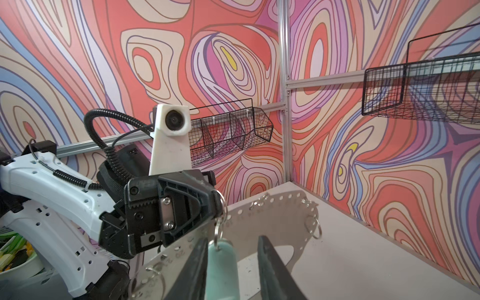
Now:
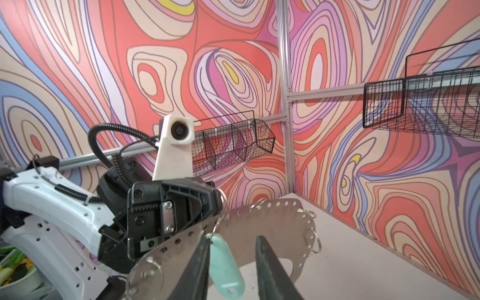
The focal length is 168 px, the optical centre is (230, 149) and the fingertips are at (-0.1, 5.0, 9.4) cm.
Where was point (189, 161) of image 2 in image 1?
[186, 151]
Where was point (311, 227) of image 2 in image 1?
[314, 215]
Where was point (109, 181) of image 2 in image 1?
[109, 169]
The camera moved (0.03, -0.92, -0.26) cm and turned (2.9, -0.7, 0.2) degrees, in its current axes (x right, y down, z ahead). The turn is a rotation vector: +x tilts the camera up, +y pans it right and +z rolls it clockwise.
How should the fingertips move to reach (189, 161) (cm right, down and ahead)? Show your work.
In image 1: (186, 151)
Lens distortion: small
With the camera's turn undone = (186, 151) rotated by (-2.9, 0.7, -0.2) degrees = (188, 160)
Shift in x = 188 - 189 = -1 px, too small to triangulate
Depth ≈ 21.0 cm
Right of the camera = (x - centre x) * depth / focal length = (189 - 230) * 21.0 / 168 = -5.1 cm
Down from the camera = (y - centre y) * depth / focal length = (161 - 149) * 21.0 / 168 = 1.5 cm
Offset = (right, down, depth) - fingertips = (-5.1, 1.5, 21.0) - (-0.1, 5.0, 9.4) = (-5.0, -3.5, 11.6) cm
Between the fingers? no
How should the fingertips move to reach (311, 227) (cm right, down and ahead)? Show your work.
In image 1: (314, 215)
Lens distortion: small
With the camera's turn undone = (314, 215) rotated by (-2.9, 0.7, -0.2) degrees = (319, 225)
Shift in x = 319 - 311 = 8 px, too small to triangulate
Depth ≈ 17.5 cm
Right of the camera ≈ 8.5 cm
Down from the camera ≈ 7.7 cm
Offset = (right, down, depth) - fingertips = (8.5, 7.7, 17.5) - (-0.1, 5.0, 9.4) = (8.6, 2.7, 8.1) cm
Between the fingers? no
